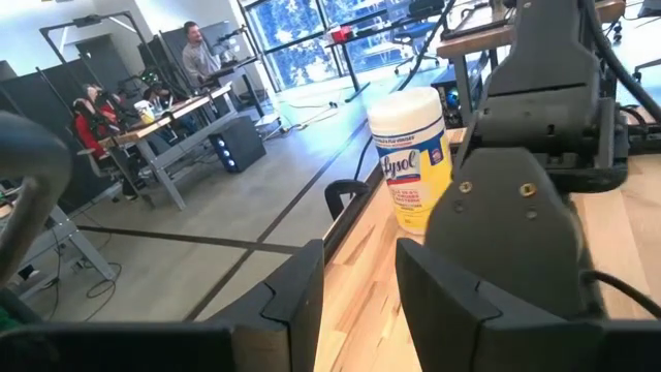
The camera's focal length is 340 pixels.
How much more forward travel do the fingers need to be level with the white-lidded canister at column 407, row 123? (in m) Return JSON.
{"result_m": 0.357}
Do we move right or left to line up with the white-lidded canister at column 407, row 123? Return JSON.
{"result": "right"}
